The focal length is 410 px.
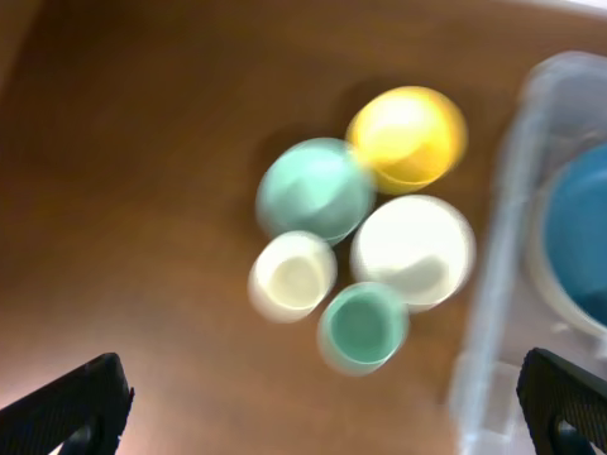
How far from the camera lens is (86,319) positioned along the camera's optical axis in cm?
51.2

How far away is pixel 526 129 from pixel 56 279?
55.9 centimetres

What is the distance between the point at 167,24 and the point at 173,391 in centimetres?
48.9

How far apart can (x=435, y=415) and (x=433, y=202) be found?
23.4 centimetres

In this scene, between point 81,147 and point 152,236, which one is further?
point 81,147

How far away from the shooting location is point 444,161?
18.17 inches

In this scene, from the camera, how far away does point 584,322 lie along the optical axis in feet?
1.290

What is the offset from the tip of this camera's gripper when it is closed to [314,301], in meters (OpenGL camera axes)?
(0.006, -0.039, -0.311)

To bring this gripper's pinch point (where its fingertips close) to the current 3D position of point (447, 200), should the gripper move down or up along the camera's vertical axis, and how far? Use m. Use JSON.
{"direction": "up", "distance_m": 0.067}

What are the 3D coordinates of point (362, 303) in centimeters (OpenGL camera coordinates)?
(6.0, -7.8, -41.5)

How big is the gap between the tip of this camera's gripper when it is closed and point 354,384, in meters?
0.394

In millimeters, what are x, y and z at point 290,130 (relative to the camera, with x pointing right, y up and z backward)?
(-16, 125, -532)

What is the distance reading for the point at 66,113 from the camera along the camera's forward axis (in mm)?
577

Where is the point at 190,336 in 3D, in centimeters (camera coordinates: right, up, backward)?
(-13.3, -12.9, -49.3)

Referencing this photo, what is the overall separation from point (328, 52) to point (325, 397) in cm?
43.6

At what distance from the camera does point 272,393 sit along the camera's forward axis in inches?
18.40

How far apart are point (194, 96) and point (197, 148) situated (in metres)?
0.075

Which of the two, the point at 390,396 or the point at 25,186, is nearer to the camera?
the point at 390,396

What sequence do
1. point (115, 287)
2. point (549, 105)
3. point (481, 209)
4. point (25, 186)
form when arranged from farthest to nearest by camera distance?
1. point (25, 186)
2. point (115, 287)
3. point (481, 209)
4. point (549, 105)

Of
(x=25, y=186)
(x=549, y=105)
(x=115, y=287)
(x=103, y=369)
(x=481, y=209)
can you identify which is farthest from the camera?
(x=25, y=186)

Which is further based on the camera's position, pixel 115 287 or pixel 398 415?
pixel 115 287

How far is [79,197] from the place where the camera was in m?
0.548

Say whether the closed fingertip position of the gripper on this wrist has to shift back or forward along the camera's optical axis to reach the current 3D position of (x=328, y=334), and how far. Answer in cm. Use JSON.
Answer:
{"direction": "forward", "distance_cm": 30.4}

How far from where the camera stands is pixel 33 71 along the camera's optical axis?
0.597m

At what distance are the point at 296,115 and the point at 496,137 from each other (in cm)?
25.5

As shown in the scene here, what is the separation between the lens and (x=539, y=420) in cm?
8.5

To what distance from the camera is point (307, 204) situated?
507 millimetres
